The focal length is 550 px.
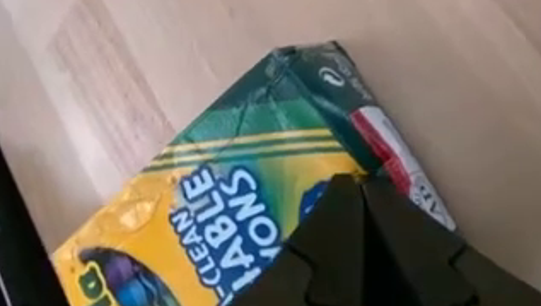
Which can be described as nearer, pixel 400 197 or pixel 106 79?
pixel 400 197

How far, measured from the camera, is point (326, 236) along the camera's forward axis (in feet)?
0.255

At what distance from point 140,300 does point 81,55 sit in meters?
0.095

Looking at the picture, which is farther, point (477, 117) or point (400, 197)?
point (477, 117)

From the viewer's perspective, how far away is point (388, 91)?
0.418 ft

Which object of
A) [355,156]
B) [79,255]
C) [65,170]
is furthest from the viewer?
[65,170]

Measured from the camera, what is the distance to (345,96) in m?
0.120

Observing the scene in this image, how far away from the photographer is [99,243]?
0.507ft

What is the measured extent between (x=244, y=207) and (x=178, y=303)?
1.27 inches

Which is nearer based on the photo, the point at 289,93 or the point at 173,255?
the point at 289,93

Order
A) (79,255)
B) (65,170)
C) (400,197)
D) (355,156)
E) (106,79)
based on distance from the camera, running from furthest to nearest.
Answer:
(65,170) → (106,79) → (79,255) → (355,156) → (400,197)

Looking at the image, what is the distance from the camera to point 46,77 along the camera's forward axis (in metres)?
0.215

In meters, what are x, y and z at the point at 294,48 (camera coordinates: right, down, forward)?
(0.006, -0.024, 0.125)

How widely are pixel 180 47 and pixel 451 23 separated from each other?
8.4cm

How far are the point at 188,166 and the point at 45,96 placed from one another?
0.353 ft

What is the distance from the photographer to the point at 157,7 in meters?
0.172

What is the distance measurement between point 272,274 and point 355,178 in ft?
0.150

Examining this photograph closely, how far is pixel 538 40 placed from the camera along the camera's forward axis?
4.15 inches

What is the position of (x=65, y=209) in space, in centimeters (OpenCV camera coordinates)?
(-7.6, 2.1, 21.6)

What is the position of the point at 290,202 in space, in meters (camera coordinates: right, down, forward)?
(0.005, 0.010, 0.121)

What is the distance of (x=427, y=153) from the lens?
123 millimetres

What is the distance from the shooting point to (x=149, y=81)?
17.9 centimetres
